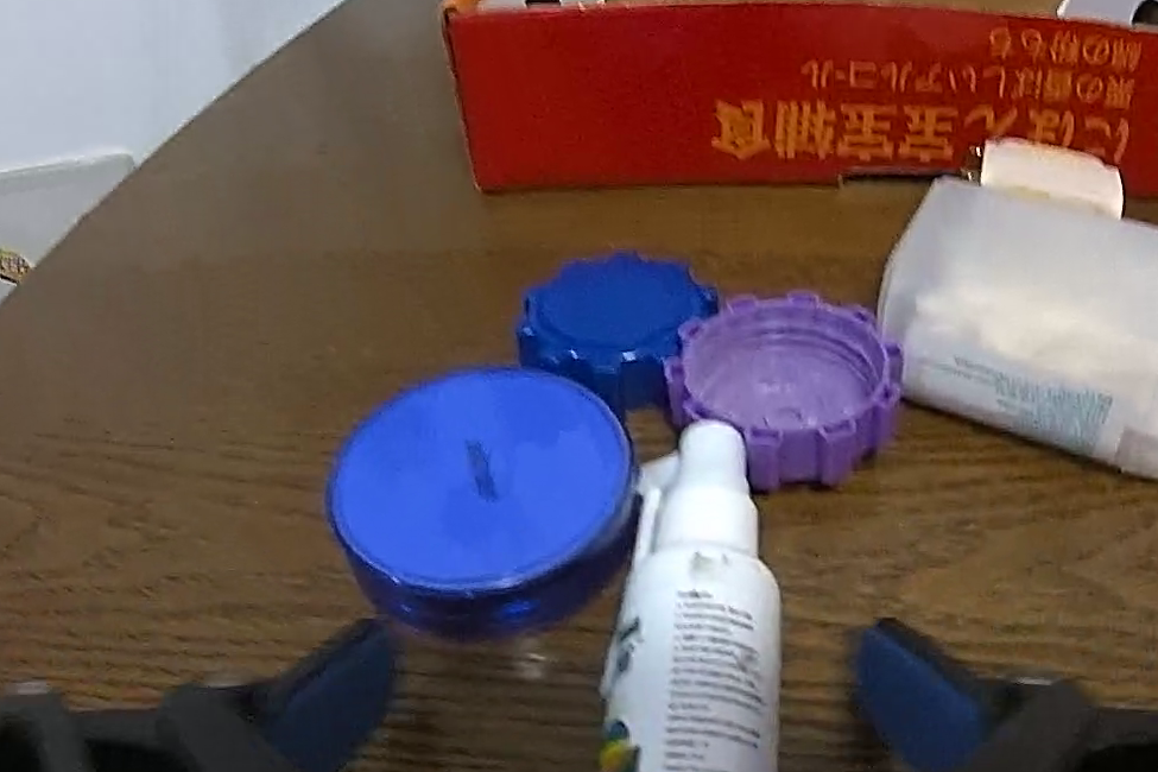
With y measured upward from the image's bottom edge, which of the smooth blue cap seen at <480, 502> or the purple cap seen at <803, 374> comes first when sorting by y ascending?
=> The smooth blue cap
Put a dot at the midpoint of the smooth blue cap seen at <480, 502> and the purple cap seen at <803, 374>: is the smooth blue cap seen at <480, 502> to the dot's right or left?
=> Left
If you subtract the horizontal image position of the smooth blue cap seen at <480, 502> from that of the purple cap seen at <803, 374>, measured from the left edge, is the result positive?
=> Yes
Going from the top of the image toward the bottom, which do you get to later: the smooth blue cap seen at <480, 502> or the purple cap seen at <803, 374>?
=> The smooth blue cap
